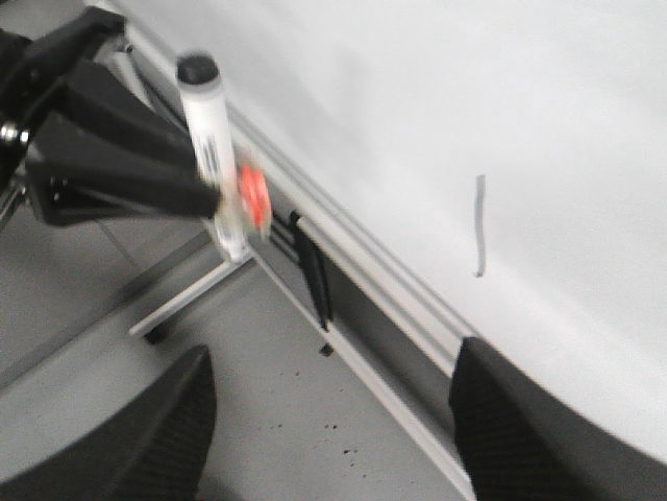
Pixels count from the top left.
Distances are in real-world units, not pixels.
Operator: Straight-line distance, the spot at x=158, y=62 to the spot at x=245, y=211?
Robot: It's about 43.7 cm.
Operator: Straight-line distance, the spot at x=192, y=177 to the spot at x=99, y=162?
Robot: It's about 3.5 cm.
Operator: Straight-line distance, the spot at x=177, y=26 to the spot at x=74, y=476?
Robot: It's about 46.4 cm.
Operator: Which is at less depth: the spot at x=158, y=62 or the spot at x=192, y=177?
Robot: The spot at x=192, y=177, by the look of it.
